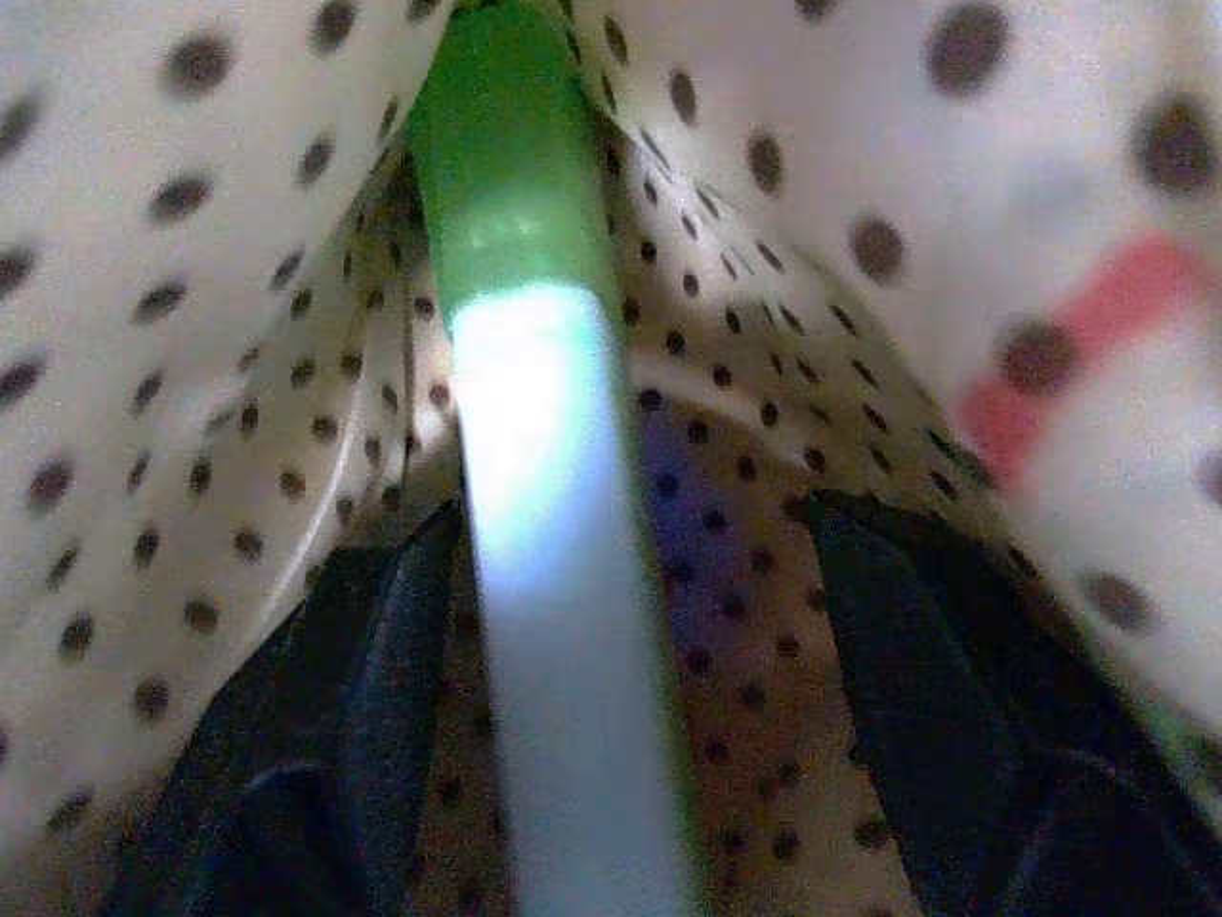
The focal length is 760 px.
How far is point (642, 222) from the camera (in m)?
0.10
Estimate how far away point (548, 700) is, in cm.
8.3
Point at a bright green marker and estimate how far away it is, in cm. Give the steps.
Position in the image: (501, 153)
Opposite edges: (464, 477), (633, 454)
Apparent size = sqrt((633 - 464)^2 + (477 - 454)^2) = 171 px
True size ≈ 2.0 cm
Distance = focal length * true size / apparent size = 760 * 2.0 / 171 = 8.9 cm
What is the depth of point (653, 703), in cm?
8.4
